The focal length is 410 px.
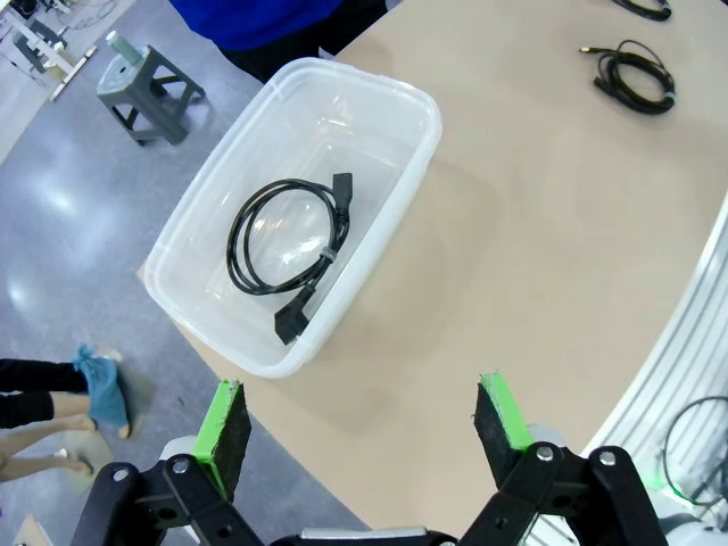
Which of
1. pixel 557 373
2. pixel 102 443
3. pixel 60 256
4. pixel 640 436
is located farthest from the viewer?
pixel 60 256

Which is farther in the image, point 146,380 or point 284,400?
point 146,380

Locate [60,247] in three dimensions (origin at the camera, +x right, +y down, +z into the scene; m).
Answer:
(-1.620, -0.181, 1.798)

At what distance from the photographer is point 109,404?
1.391 m

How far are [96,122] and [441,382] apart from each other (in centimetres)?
251.3

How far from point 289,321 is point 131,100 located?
1577 mm

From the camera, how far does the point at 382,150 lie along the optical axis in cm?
50.5

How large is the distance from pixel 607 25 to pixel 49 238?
8.384 ft

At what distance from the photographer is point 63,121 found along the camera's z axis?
2.096 metres

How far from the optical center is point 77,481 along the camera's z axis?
57.53 inches

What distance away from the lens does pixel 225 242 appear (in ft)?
1.639

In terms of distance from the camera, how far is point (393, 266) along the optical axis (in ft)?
1.579

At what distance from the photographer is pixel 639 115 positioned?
46.6 cm

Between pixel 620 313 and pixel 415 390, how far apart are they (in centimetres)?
25.8

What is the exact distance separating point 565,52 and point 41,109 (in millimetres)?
3367

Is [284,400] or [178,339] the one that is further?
[178,339]

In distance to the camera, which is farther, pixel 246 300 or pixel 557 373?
pixel 246 300

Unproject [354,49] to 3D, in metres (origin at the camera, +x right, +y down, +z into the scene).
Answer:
(-0.012, -0.362, 0.577)

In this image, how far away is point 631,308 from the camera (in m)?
0.415

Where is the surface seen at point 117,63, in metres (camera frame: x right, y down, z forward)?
(-1.092, -0.973, 1.429)

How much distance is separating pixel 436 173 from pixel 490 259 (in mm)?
129

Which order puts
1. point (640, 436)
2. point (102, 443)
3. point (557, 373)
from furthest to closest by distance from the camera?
point (102, 443) > point (640, 436) > point (557, 373)

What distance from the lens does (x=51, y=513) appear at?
4.751 feet
